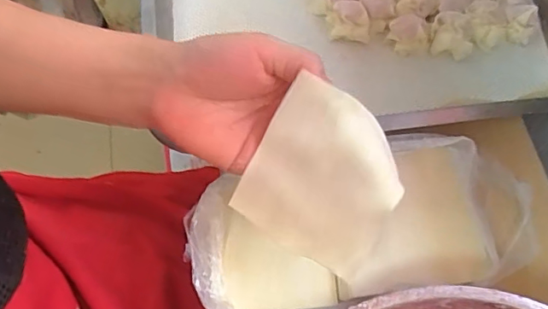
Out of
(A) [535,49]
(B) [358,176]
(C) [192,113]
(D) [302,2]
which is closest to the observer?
(B) [358,176]

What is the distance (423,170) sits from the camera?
35.3 cm

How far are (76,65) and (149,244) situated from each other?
0.194 m

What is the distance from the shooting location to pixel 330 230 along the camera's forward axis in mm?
280

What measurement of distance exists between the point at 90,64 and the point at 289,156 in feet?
0.444

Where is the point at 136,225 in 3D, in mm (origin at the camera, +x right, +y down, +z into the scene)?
(-124, 64, 460)

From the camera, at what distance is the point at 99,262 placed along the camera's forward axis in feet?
1.404

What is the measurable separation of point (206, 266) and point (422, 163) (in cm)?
16.7

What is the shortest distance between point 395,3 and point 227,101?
7.95 inches

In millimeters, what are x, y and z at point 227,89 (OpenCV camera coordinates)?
(-27, -38, 301)

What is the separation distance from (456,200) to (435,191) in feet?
0.047

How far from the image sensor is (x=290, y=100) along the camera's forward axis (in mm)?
294

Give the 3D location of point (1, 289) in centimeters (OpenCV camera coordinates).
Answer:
(-16.9, 8.4, 31.7)

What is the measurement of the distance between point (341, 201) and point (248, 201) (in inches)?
2.33

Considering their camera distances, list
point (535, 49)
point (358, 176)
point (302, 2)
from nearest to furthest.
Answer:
point (358, 176), point (535, 49), point (302, 2)

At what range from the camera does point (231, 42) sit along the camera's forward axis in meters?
0.292

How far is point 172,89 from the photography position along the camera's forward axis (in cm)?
30.1

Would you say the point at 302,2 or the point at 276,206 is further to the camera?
the point at 302,2

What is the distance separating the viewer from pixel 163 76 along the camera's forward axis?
30.2 centimetres

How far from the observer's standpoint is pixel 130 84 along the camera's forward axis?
1.011 feet

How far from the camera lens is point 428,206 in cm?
35.1

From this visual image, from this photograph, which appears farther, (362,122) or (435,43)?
(435,43)

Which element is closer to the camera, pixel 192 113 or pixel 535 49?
pixel 192 113
